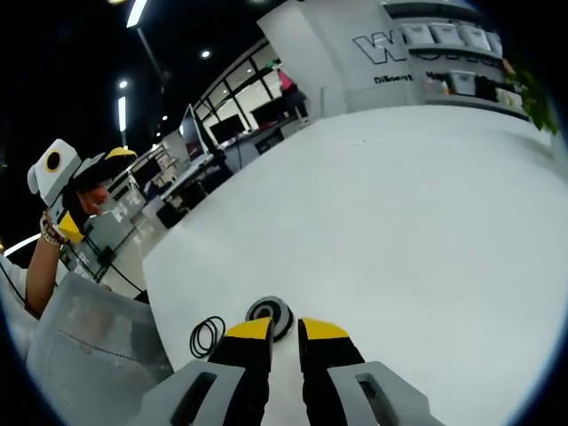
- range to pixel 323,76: 166.2 cm
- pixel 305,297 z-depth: 16.8 cm
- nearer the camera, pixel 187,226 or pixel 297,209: pixel 297,209
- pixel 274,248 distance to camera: 24.4 cm
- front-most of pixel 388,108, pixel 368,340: pixel 368,340
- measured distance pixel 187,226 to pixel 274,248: 35.0 cm
